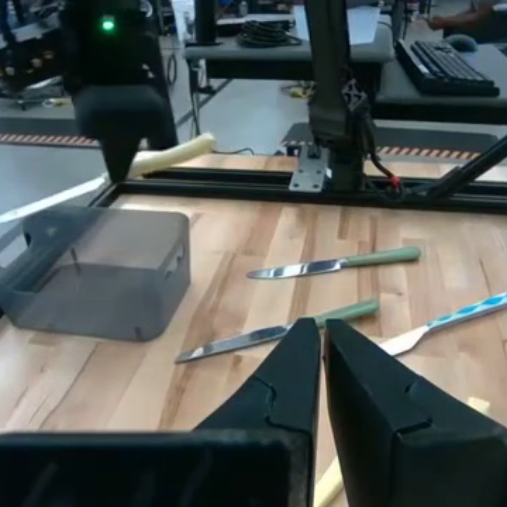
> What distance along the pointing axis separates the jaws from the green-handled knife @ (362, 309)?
0.344m
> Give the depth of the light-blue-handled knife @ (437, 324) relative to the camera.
0.471m
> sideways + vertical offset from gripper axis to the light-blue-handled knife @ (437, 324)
0.151m to the right, 0.170m down
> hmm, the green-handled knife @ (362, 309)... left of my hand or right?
Right
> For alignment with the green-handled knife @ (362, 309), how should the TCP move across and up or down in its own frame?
0.077m to the right, 0.162m down
